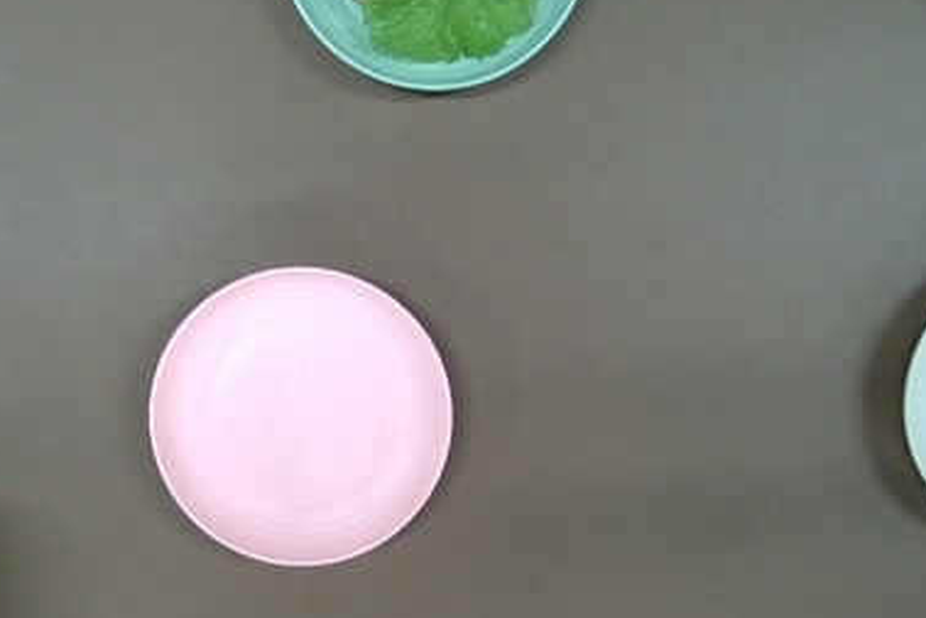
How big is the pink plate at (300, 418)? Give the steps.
Physical size ≈ 20.0 cm
Opposite edges: (150, 416), (451, 416)
Size in the image = 451 - 150 = 301 px
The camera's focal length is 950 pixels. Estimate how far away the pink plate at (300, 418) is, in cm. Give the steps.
Depth = focal length × physical size / size in the image = 950 × 20.0 / 301 = 63.1 cm
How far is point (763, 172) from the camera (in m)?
0.632
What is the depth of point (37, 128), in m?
0.628
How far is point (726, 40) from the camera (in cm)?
62.2
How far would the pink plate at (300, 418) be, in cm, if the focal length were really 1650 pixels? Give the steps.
Depth = focal length × physical size / size in the image = 1650 × 20.0 / 301 = 109.6 cm
